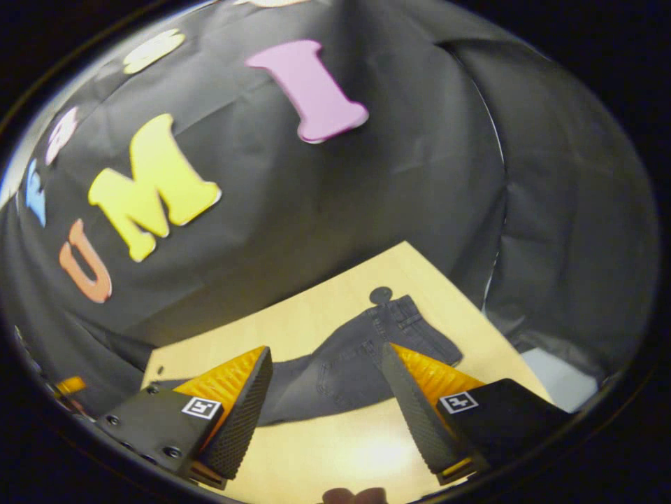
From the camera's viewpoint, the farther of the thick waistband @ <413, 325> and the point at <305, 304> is the point at <305, 304>.
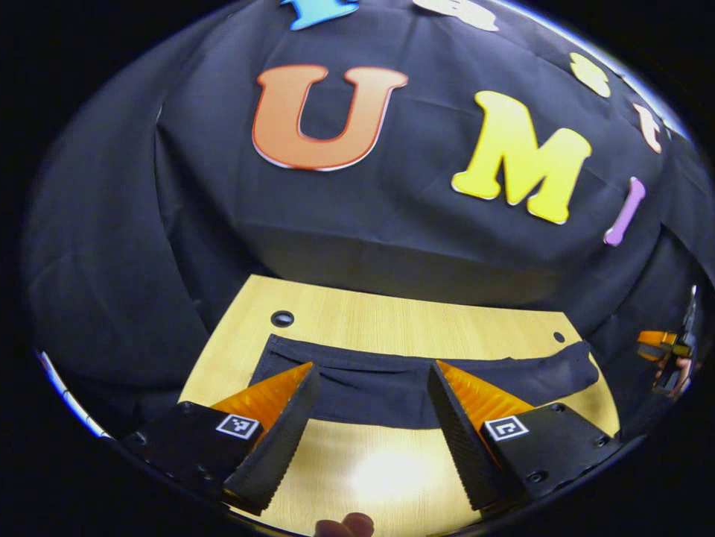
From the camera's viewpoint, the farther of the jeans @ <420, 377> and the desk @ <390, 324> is the desk.
